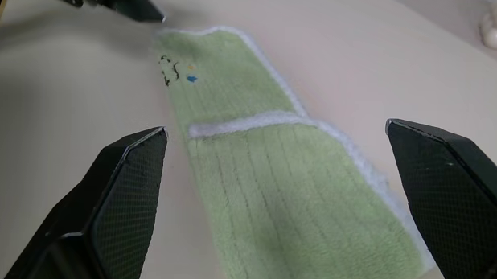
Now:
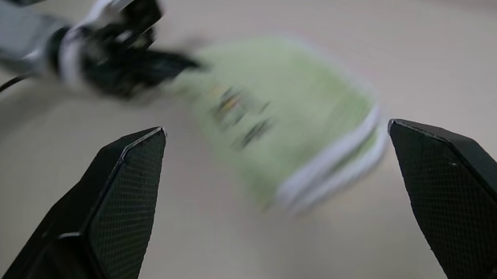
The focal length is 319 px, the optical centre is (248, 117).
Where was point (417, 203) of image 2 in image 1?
on the gripper
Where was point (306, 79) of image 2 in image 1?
hidden
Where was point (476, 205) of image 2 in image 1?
on the gripper
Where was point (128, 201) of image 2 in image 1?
on the gripper
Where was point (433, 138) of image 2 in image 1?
on the gripper
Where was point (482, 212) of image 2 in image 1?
on the gripper
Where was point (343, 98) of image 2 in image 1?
hidden
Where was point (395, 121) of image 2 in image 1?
on the gripper
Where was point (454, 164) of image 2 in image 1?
on the gripper
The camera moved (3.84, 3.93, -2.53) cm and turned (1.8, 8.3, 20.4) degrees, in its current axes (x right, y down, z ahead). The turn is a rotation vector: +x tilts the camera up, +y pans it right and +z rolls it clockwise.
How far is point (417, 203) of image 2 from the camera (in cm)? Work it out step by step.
Same point in image 1: it moves with the camera, so can't triangulate
Depth by eye: about 8.5 cm
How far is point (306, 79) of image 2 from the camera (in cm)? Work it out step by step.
Same point in image 1: hidden, so can't triangulate
Depth by eye: about 31.1 cm
